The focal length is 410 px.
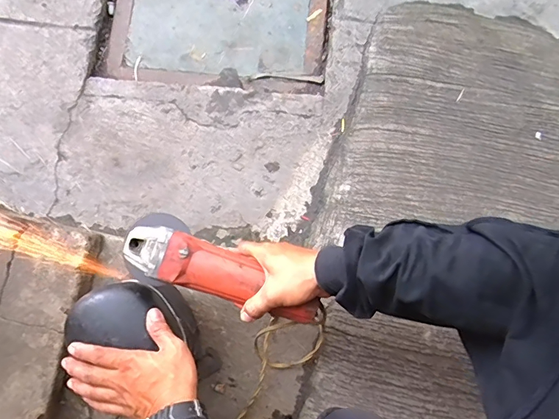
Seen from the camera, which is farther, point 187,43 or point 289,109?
point 187,43

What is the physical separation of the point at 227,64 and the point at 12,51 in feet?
1.614

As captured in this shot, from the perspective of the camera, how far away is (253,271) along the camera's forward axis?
514mm

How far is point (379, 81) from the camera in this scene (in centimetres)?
86.6

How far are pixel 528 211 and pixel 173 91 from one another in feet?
2.463

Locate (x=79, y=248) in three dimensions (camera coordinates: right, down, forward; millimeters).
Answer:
(-319, 63, 662)

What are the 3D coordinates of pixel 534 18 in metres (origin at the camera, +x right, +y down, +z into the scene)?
(0.577, -0.434, 0.937)

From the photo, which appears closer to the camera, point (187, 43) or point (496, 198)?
point (496, 198)

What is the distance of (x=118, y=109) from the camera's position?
2.967ft

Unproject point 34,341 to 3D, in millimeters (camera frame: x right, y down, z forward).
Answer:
(-389, 210, 658)

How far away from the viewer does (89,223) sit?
0.872 metres

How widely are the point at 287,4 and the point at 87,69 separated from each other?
48.7 cm

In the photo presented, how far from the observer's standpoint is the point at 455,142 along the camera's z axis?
0.805 meters

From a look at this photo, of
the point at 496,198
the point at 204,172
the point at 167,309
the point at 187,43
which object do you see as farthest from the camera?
the point at 187,43

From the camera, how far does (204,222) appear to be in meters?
0.859

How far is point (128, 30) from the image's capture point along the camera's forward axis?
974 mm

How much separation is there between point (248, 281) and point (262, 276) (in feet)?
0.060

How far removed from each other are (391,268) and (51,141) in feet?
2.631

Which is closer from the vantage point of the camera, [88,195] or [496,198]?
[496,198]

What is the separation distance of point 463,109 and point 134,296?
69.8cm

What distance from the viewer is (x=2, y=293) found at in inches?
26.28

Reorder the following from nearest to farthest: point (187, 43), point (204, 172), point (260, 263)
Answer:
1. point (260, 263)
2. point (204, 172)
3. point (187, 43)

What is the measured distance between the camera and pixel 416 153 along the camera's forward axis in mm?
799
